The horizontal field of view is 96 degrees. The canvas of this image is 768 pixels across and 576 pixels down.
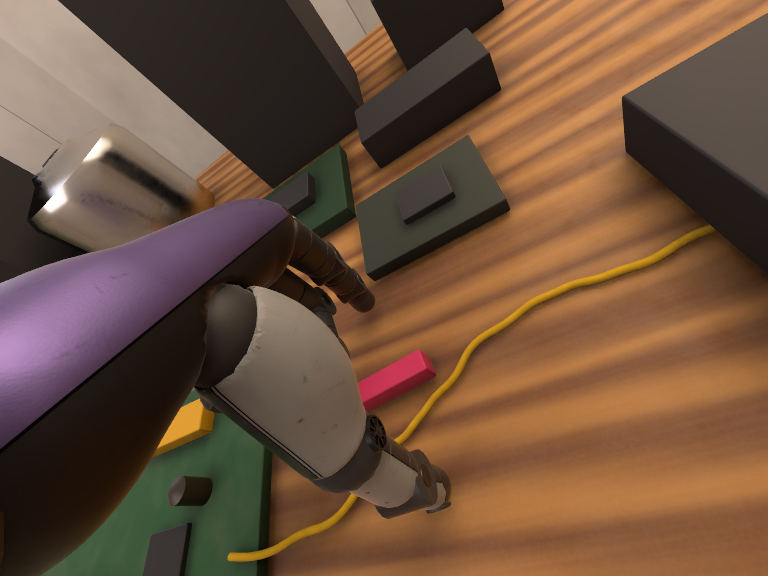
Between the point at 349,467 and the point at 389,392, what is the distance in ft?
0.477

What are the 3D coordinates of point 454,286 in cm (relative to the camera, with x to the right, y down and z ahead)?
(6.7, -0.1, 32.7)

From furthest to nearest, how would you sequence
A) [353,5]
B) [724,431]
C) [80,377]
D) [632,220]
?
[353,5], [632,220], [724,431], [80,377]

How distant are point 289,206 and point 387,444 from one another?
0.402m

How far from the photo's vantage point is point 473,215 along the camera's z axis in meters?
0.331

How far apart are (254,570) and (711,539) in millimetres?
314

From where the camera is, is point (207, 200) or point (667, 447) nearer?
point (667, 447)

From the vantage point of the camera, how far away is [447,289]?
32.9 cm

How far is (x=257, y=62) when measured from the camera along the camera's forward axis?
1.597 ft

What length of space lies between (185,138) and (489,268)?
1974 millimetres

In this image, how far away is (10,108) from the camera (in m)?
1.547

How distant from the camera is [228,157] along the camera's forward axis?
0.890m

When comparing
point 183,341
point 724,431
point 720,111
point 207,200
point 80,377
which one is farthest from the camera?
point 207,200

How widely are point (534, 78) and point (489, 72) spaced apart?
53 mm

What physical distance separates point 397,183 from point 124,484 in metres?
0.387

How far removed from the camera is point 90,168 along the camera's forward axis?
1.941 feet

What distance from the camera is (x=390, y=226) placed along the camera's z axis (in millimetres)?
389

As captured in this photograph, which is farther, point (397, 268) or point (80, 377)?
point (397, 268)

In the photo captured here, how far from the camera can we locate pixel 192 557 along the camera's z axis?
0.327 meters

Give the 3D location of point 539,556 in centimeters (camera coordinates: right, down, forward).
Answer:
(9.2, 16.0, 20.4)

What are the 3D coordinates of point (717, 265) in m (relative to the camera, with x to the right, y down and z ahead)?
(0.217, -0.015, 0.224)

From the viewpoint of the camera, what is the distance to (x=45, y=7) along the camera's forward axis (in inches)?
51.55
